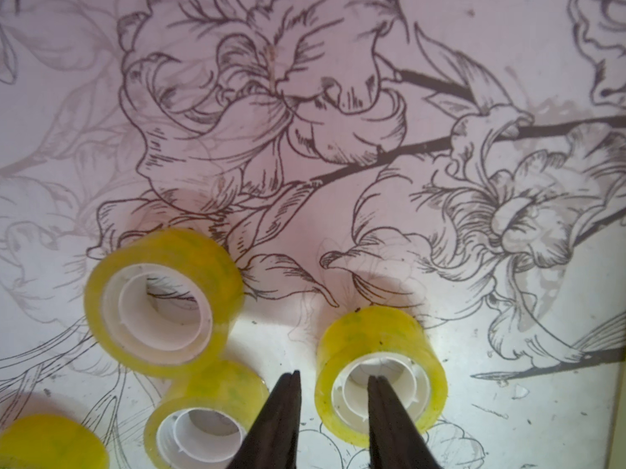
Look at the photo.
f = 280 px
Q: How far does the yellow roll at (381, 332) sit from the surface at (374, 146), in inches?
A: 2.3
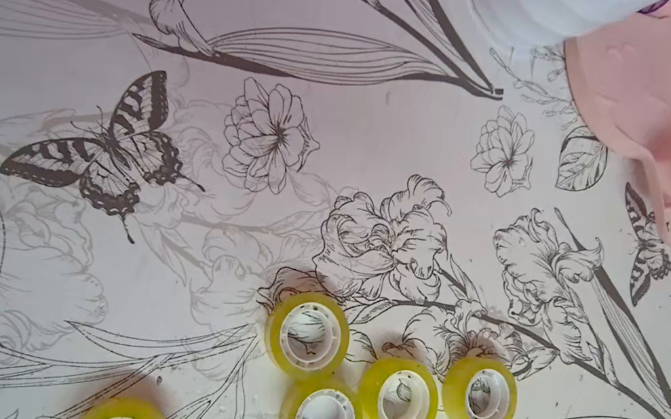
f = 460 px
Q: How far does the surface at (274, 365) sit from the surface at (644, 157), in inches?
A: 12.8
